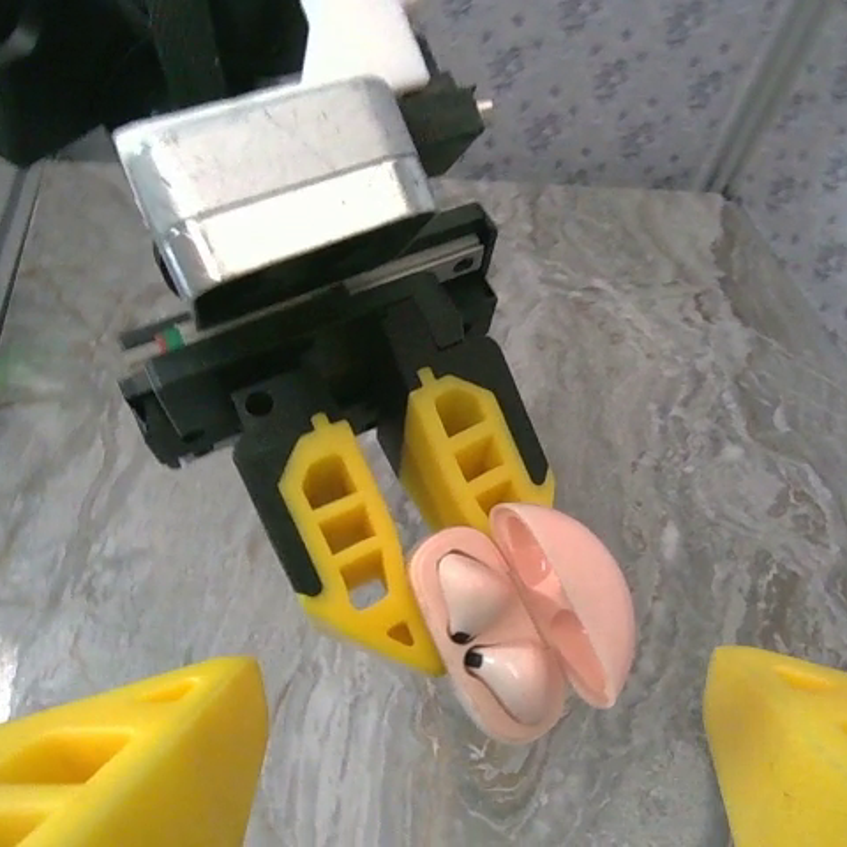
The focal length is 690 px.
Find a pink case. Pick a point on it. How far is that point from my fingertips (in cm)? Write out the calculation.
Where the fingertips would meet: pixel (486, 685), depth ~ 9.3 cm
Pink case: pixel (569, 604), depth ~ 14.4 cm
Ahead = object depth - fingertip depth = 14.4 - 9.3 = 5.1 cm
Right of the fingertips ~ 1.8 cm
Down from the fingertips ~ 0.2 cm
Distance = sqrt(ahead**2 + right**2 + down**2) = sqrt(5.1**2 + 1.8**2 + 0.2**2) = 5.4 cm
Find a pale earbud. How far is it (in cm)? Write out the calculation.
Location: (473, 592)
Opposite edges: (469, 558), (484, 631)
Size in pixels = sqrt((484 - 469)**2 + (631 - 558)**2) = 75 px
Real size ~ 1.5 cm
Depth = focal length * real size / size in pixels = 690 * 1.5 / 75 = 13.8 cm
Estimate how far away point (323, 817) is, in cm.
34.2
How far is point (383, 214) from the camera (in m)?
0.103
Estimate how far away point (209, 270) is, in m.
0.095
